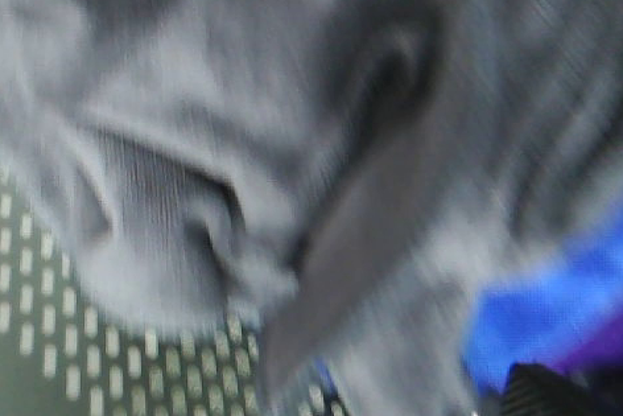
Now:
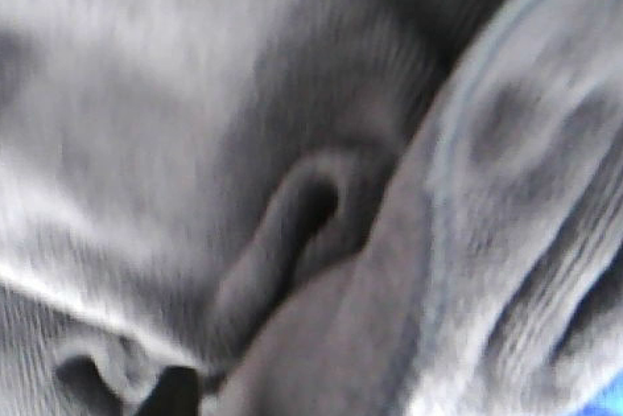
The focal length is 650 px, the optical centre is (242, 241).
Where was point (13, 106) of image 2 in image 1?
[167, 3]
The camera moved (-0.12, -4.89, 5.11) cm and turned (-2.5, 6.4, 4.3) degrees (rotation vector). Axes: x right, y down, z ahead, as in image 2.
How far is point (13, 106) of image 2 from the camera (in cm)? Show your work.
Same point in image 1: (167, 3)
Lens distortion: small
Without the rotation = (167, 3) rotated by (2.5, -6.4, -4.3) degrees = (71, -26)
Shift in y = -26 - 106 = -132 px
Pixels from centre = -26 - 241 = -267 px
Depth = (focal length · move down - pixels from centre · move ahead) / shift = (650 · (-4.89) - (-267) · 5.11) / (-132) = (-3178.5 - (-1364.37)) / (-132) = -1814.13 / (-132) = 13.7 cm
